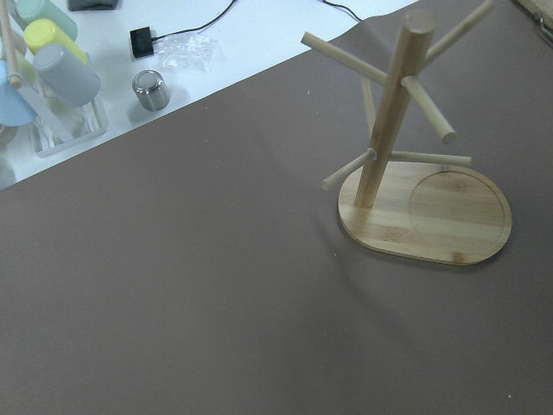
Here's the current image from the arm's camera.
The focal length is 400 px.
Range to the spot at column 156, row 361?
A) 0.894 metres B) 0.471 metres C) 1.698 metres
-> B) 0.471 metres
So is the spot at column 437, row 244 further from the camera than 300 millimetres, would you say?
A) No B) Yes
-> B) Yes
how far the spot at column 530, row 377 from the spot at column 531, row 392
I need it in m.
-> 0.015 metres
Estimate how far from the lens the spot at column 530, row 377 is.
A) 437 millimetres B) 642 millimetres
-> A) 437 millimetres
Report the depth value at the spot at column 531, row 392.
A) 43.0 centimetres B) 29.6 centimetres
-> A) 43.0 centimetres
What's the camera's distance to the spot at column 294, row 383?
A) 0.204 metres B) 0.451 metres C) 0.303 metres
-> B) 0.451 metres
